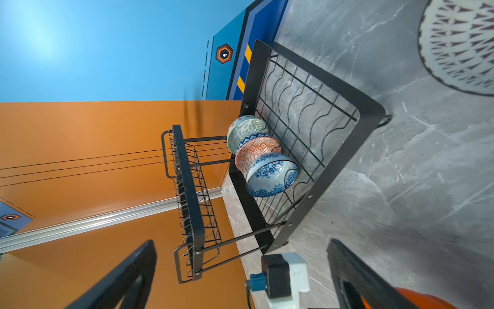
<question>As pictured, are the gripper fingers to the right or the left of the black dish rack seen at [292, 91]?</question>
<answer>left</answer>
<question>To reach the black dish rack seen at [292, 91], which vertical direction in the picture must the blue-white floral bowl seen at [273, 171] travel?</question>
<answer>up</answer>
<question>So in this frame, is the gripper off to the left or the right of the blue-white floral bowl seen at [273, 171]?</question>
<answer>left</answer>
